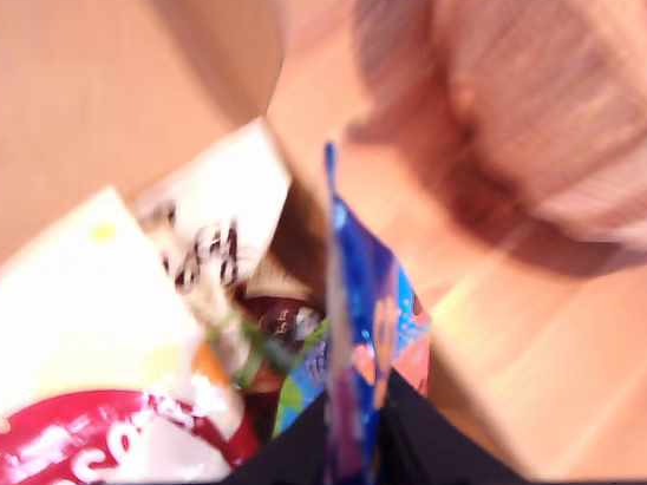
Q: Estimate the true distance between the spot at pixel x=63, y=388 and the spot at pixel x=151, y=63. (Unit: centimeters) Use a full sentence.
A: distance from the spot at pixel x=63, y=388 to the spot at pixel x=151, y=63 is roughly 16.4 cm
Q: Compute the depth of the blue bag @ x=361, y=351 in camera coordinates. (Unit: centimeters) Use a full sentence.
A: The depth of the blue bag @ x=361, y=351 is 8.6 cm.
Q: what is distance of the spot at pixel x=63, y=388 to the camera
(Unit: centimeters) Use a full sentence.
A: Seen from the camera, the spot at pixel x=63, y=388 lies at a depth of 15.1 cm.
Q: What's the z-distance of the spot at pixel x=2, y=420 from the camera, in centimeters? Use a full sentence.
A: The spot at pixel x=2, y=420 is at a depth of 14.6 cm.
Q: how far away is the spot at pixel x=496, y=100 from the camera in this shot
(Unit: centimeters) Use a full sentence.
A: The photo places the spot at pixel x=496, y=100 at a depth of 23.4 cm.
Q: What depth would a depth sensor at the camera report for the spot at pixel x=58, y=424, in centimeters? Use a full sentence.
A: The spot at pixel x=58, y=424 has a depth from the camera of 14.8 cm.
